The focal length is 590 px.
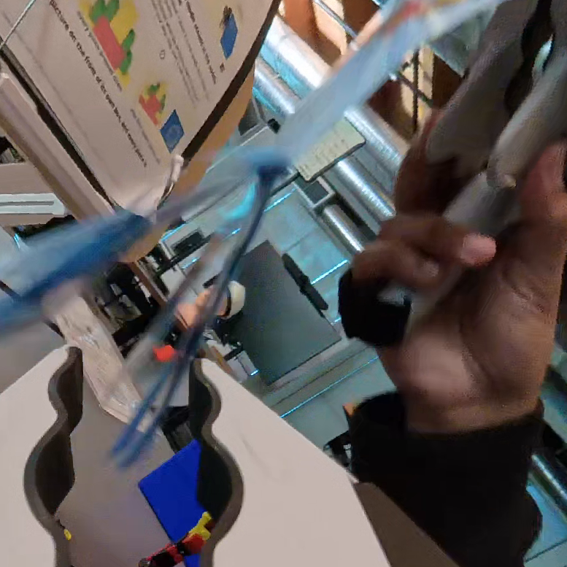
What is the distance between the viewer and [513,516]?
0.345 meters

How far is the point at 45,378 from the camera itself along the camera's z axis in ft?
0.363

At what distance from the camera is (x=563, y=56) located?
10.82 inches

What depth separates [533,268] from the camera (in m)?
0.305

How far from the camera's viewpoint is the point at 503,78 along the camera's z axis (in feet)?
0.975
